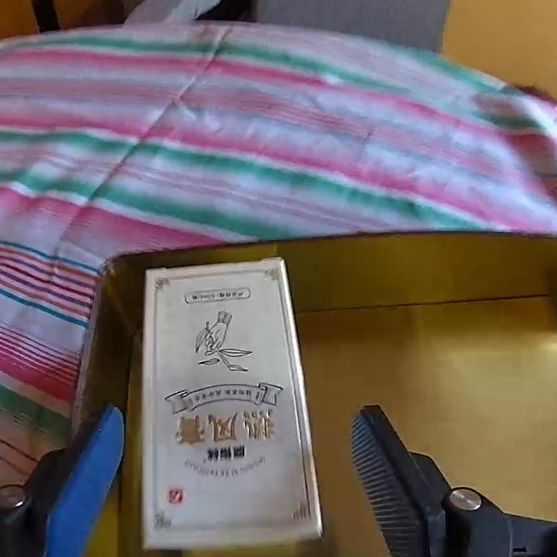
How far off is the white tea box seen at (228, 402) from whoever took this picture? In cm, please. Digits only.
13.2
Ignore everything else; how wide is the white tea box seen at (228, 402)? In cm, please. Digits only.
5.2
